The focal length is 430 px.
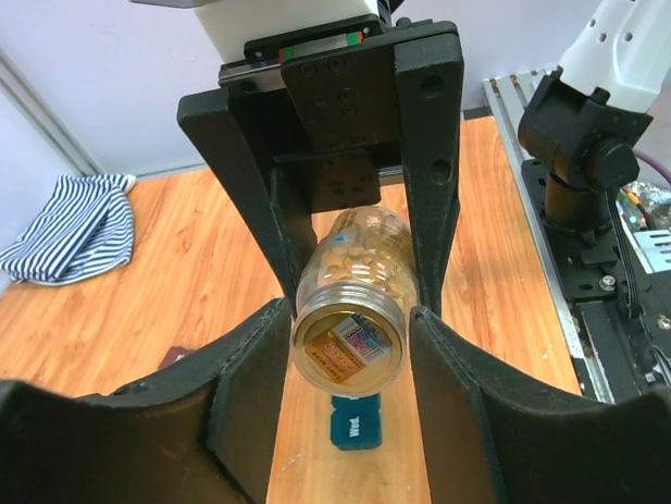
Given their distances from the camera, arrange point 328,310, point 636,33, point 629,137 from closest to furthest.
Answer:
point 328,310 < point 636,33 < point 629,137

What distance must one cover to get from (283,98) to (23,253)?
1.971 ft

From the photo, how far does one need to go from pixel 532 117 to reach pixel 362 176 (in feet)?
0.758

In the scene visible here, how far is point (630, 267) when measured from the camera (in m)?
0.360

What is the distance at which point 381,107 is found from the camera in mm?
162

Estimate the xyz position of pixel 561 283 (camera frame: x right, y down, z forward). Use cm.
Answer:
(20.7, 2.9, 38.1)

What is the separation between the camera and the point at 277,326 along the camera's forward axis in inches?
4.92

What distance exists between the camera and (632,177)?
1.119 feet

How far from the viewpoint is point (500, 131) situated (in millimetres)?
557

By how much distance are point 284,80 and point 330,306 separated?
0.081 meters

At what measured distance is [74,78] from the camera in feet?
2.262

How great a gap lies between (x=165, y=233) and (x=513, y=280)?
0.459 m

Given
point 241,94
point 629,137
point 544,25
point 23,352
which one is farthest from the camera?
point 544,25

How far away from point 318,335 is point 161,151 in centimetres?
75.0

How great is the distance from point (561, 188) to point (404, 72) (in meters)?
0.307

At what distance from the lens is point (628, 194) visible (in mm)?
437

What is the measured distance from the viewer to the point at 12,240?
0.666m

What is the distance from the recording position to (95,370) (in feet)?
1.536

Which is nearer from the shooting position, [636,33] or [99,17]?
[636,33]

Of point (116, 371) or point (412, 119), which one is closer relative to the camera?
point (412, 119)

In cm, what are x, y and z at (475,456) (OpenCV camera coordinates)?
(2.1, 3.1, 6.4)

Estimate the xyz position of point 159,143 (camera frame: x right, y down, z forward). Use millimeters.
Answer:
(-318, -196, 774)

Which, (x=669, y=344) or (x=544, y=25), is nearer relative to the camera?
(x=669, y=344)
